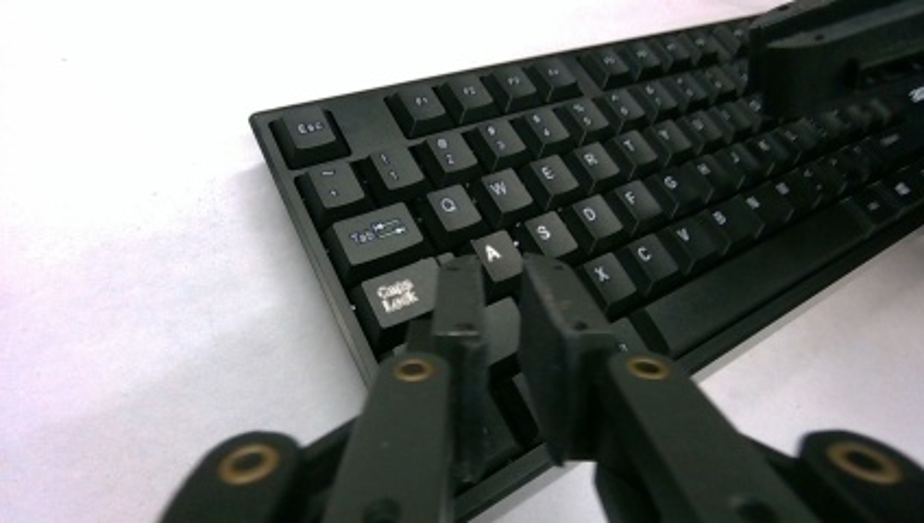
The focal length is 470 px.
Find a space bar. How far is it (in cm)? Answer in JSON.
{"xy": [681, 319], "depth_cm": 13.7}
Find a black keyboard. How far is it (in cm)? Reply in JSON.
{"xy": [602, 157], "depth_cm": 15.8}
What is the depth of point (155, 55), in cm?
16.6
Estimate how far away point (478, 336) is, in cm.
7.3
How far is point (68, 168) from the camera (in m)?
0.137
